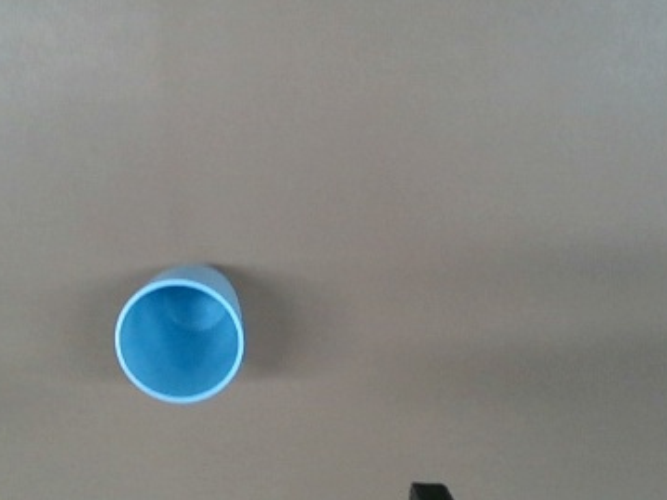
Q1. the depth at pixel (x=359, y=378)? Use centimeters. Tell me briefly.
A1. It's about 54.9 centimeters away.

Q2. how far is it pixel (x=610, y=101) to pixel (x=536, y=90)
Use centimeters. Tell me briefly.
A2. Straight line: 5.2 centimeters.

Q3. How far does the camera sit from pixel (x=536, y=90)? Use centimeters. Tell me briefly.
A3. That's 51.5 centimeters.

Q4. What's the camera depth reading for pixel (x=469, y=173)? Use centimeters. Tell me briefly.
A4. Roughly 52.4 centimeters from the viewpoint.

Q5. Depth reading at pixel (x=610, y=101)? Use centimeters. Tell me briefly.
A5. 51.9 centimeters, roughly.

